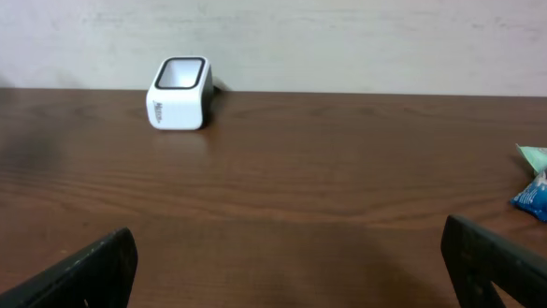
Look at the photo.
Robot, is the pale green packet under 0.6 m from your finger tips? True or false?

True

